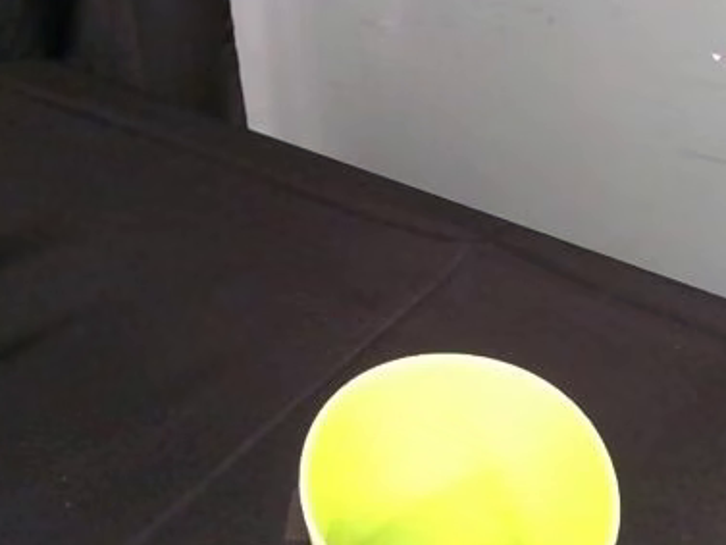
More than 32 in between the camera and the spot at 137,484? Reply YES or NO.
NO
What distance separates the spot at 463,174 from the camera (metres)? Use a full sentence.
The distance between the lens and the spot at 463,174 is 0.861 m.
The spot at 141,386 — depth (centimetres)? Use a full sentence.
Measured from the camera, the spot at 141,386 is 38.8 cm away.
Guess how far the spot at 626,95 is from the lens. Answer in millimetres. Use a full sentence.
Along the camera's viewing axis, the spot at 626,95 is 681 mm out.
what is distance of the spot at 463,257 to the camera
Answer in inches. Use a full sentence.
The spot at 463,257 lies at roughly 18.3 in from the camera.
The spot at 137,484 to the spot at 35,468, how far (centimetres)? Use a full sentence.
The distance separating the spot at 137,484 and the spot at 35,468 is roughly 5.0 cm.
